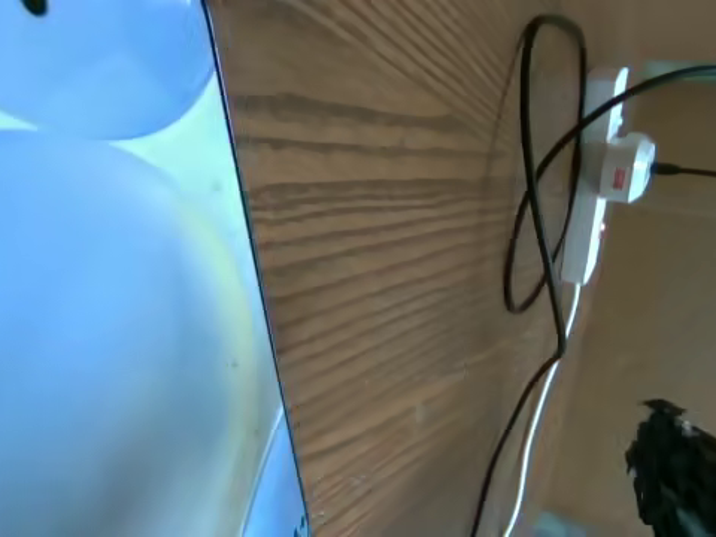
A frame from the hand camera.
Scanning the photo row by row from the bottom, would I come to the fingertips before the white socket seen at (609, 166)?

yes

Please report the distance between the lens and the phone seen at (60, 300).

8.0 centimeters

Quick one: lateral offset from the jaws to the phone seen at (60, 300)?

5.1 centimeters to the left

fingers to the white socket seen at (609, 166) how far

39.4 centimeters

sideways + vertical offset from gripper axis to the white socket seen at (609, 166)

20.1 centimeters to the right; 3.0 centimeters down

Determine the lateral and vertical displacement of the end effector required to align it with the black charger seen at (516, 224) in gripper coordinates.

9.2 centimeters to the right; 3.8 centimeters down

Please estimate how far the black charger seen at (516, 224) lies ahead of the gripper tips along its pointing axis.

21.9 centimeters

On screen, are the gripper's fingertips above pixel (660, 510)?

yes

